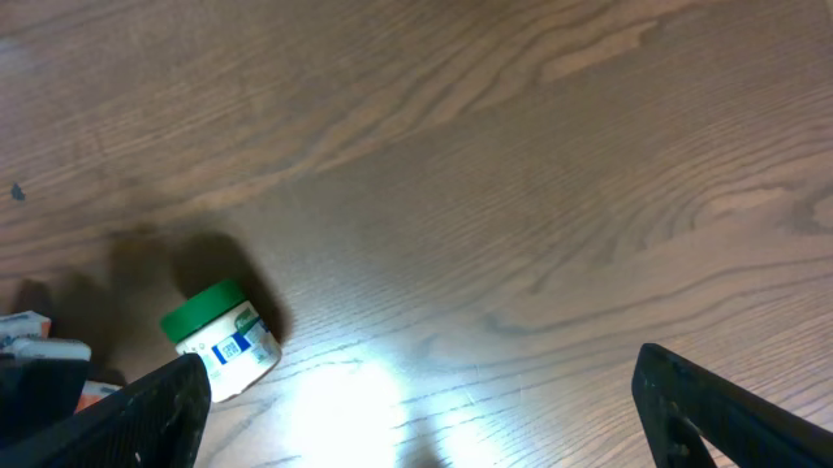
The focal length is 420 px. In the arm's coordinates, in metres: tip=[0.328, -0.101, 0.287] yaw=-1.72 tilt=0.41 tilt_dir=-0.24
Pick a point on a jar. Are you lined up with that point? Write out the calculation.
Jar: pixel (215, 326)
Going straight down, the gripper lands at: (402, 262)
Offset right in the image: about -0.144 m
Offset up in the image: about -0.044 m
Image right, in the arm's axes = (cos(yaw), sin(yaw)) = (cos(-1.72), sin(-1.72)) = (-0.149, -0.989)
Image up, in the arm's axes = (-sin(yaw), cos(yaw)) = (0.989, -0.149)
Move = offset right * image right + offset up * image up = -0.144 * (-0.149, -0.989) + (-0.044) * (0.989, -0.149) = (-0.022, 0.149) m
Goal = tip + move = (0.328, -0.101) + (-0.022, 0.149) = (0.306, 0.048) m
Distance to move = sqrt((-0.022)^2 + 0.149^2) = 0.151 m
Lined up (within 0.02 m)? 0.151 >= 0.02, so no
